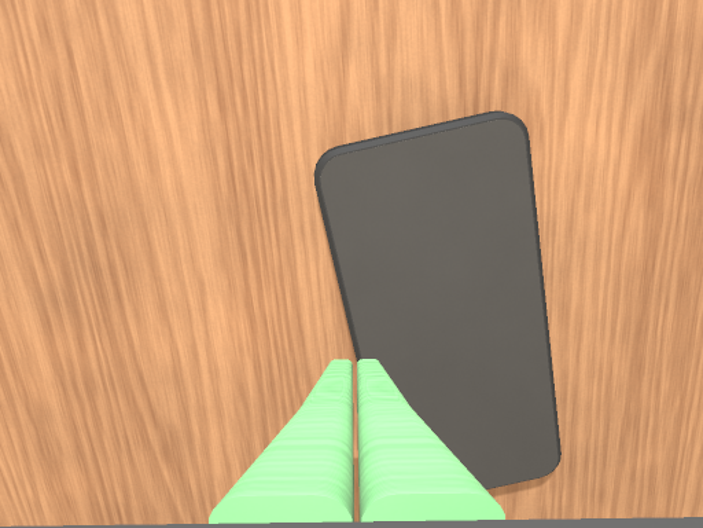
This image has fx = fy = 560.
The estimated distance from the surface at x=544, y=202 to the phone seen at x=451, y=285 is 4.2 cm.
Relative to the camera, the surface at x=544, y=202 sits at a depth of 19.0 cm.
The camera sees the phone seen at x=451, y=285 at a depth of 18.9 cm.
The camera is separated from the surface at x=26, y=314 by 19.1 cm.
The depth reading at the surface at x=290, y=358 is 20.3 cm.
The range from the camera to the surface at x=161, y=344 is 19.8 cm.
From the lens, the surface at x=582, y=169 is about 18.7 cm away.
